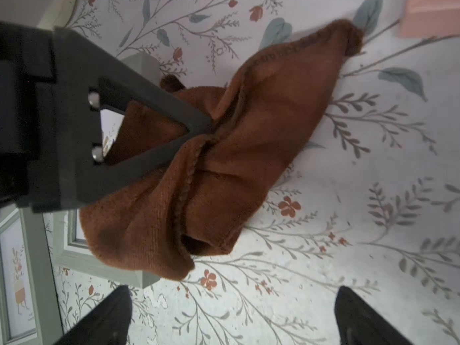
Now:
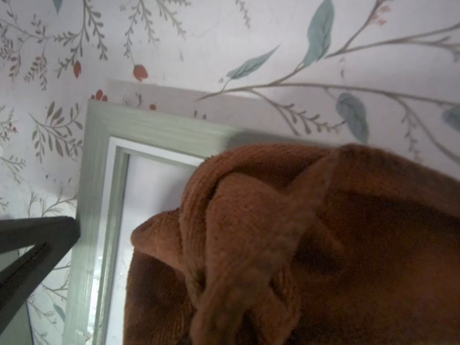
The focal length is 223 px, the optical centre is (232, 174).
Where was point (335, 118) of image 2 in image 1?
[156, 42]
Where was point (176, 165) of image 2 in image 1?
hidden
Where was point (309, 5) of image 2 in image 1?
[139, 3]
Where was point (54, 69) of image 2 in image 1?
hidden
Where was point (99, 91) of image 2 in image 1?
hidden
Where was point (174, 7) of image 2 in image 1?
[95, 30]
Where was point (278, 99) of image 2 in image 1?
[136, 47]
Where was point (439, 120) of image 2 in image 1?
[187, 23]
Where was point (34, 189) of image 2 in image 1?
hidden
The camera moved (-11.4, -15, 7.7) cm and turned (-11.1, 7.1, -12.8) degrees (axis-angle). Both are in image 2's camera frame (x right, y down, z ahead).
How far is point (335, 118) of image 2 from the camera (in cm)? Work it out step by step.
In image 1: (156, 42)
Lens distortion: small, but non-square pixels can throw off triangulation
Depth ≈ 10.3 cm
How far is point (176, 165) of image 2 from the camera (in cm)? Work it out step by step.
In image 1: hidden, so can't triangulate
Depth ≈ 13.0 cm
